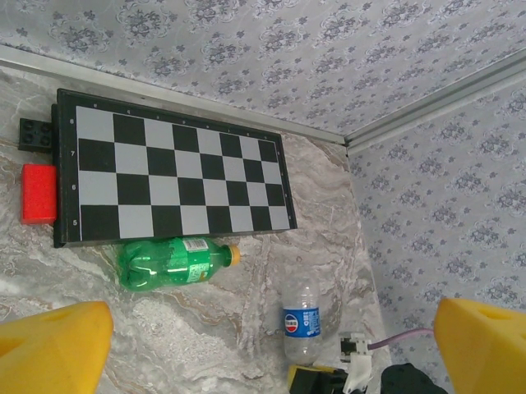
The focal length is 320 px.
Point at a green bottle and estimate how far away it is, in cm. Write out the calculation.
Location: (168, 263)
Edges: (114, 268), (239, 258)
Size in pixels = √((239 − 114)² + (268 − 258)²) = 125 px
True size ≈ 16.3 cm
Distance = focal length × true size ÷ size in pixels = 320 × 16.3 ÷ 125 = 41.7 cm
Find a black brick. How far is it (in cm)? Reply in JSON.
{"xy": [35, 134], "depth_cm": 36.0}
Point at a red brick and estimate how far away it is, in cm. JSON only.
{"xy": [38, 194], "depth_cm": 33.4}
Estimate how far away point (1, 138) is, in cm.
35.4
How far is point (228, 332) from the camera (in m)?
0.470
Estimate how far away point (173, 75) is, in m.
0.510
